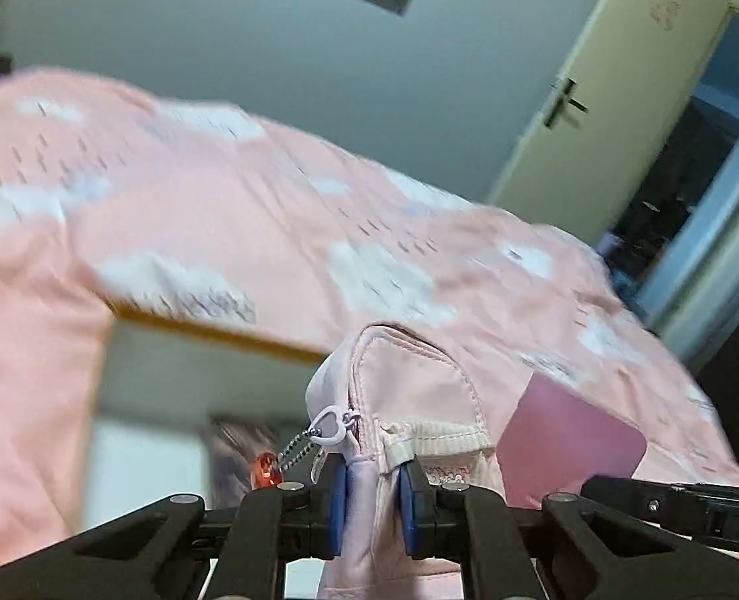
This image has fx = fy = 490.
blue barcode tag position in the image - Blue barcode tag not found
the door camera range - 178.8 cm
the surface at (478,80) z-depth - 170.2 cm
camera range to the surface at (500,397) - 49.4 cm
